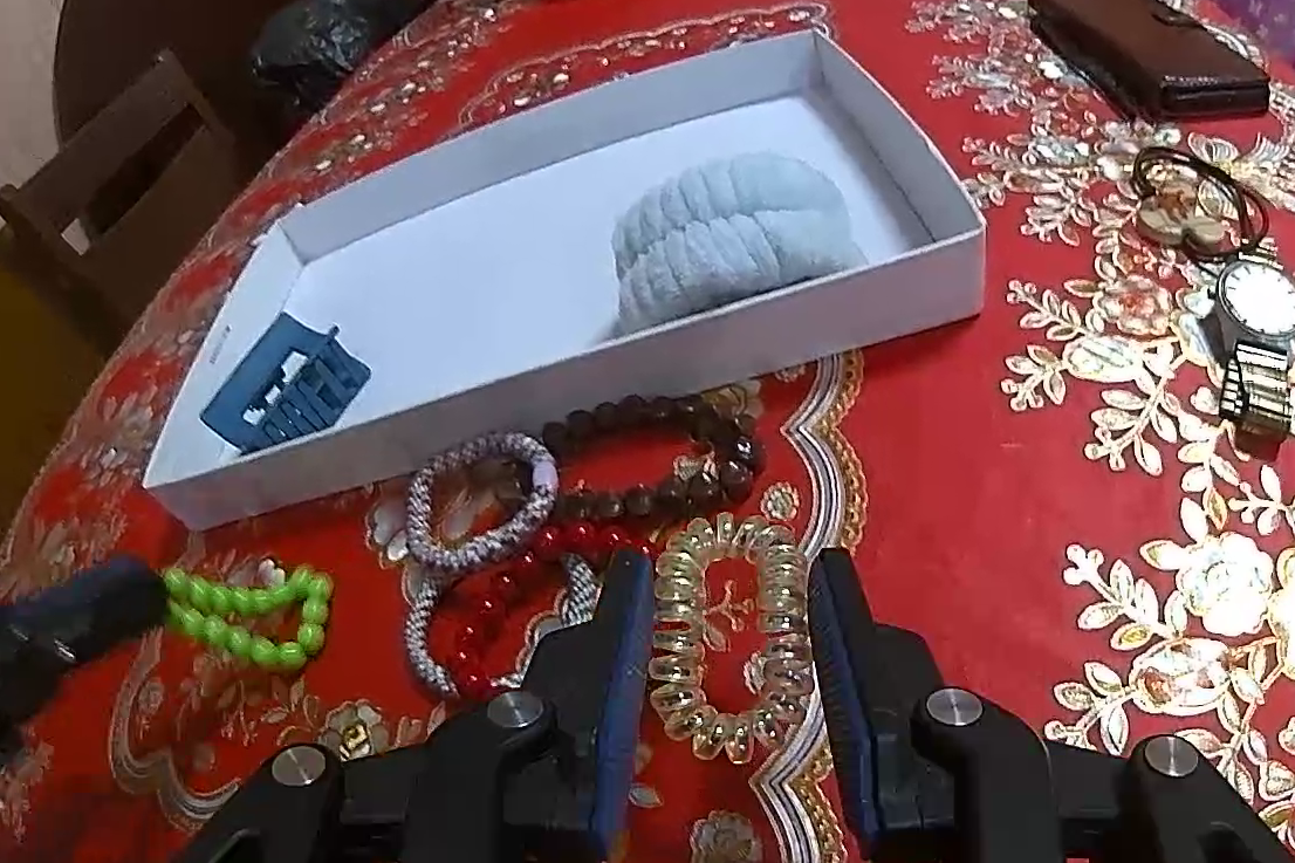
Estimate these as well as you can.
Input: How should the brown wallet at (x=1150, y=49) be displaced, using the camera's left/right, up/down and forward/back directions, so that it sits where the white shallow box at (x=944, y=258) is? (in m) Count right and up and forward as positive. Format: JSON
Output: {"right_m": -0.158, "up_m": -0.137, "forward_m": -0.090}
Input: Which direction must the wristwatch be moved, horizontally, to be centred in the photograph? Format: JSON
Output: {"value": "left"}
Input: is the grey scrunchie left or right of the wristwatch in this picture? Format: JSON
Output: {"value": "left"}
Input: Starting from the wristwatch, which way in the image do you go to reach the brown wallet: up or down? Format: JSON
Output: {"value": "up"}
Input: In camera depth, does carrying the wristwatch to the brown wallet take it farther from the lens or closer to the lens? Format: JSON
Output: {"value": "farther"}
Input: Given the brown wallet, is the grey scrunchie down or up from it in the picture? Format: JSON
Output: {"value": "down"}
